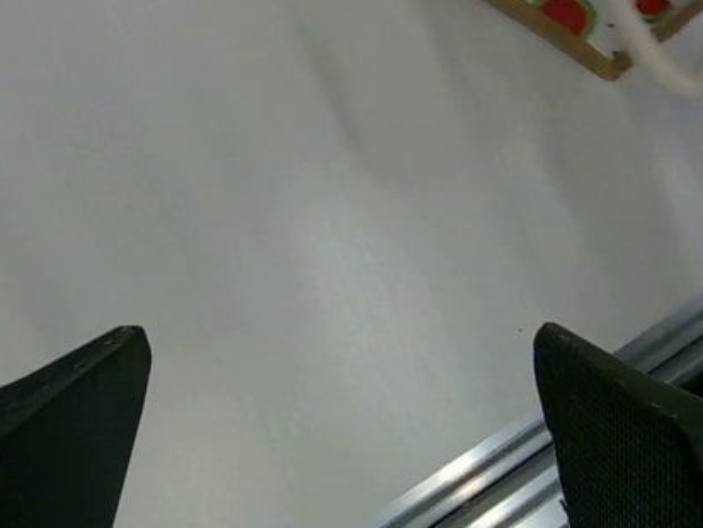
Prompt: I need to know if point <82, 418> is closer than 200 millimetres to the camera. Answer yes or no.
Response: Yes.

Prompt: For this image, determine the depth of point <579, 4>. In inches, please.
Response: 16.8 inches.

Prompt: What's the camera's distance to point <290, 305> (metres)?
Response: 0.396 metres.

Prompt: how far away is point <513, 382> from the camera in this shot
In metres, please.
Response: 0.445 metres.

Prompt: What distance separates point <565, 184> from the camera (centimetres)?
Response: 46.6 centimetres.

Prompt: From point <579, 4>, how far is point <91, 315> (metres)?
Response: 0.354 metres.

